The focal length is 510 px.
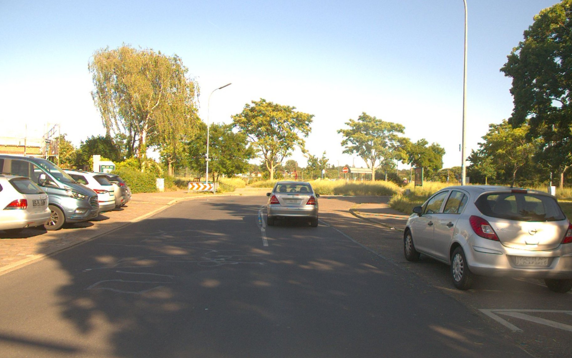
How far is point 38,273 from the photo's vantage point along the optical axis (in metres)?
8.14

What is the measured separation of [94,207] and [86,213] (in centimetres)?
39

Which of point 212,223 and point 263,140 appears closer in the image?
point 212,223

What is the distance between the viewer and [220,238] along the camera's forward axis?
1297 cm

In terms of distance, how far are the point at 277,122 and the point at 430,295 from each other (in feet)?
235

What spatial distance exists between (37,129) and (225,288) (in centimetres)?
3107

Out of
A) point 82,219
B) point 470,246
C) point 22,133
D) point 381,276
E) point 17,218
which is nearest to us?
point 470,246

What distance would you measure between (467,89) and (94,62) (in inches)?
1591

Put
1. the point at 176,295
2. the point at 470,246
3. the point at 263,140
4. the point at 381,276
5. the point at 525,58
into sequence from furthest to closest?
the point at 263,140, the point at 525,58, the point at 381,276, the point at 470,246, the point at 176,295

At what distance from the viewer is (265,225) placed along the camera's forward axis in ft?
54.4

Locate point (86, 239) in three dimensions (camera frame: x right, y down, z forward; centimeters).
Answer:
(-502, 145, 1285)

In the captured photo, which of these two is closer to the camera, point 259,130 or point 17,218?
point 17,218

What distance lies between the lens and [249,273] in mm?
8164

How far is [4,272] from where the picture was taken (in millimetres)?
8364

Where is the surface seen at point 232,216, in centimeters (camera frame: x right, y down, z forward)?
(-220, 145, 2083)

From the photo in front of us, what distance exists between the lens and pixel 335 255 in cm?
1041

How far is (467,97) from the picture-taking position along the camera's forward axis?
61.1ft

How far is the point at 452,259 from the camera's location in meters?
7.83

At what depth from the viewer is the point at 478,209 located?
7.24 m

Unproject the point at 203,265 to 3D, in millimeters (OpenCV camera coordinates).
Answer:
(-1434, 1428, 8882)

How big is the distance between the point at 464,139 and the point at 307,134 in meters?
55.5

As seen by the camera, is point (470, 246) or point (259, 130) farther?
point (259, 130)

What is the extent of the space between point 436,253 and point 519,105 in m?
30.5
